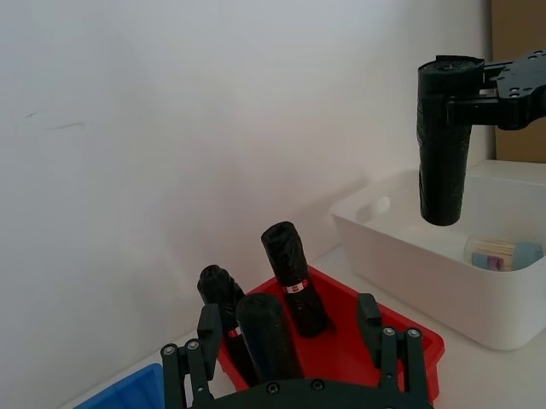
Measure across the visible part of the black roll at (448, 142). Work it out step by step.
Real size ≈ 15.1 cm
Edges: (447, 225), (451, 56)
Apparent size = √((451 - 447)² + (225 - 56)²) = 169 px
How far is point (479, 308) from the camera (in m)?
0.346
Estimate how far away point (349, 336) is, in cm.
43.3
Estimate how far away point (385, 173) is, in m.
0.688
